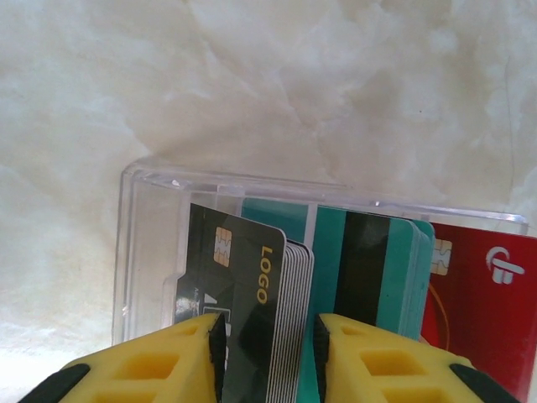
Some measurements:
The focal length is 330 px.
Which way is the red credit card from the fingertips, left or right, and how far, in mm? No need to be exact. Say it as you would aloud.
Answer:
Right sixty-five millimetres.
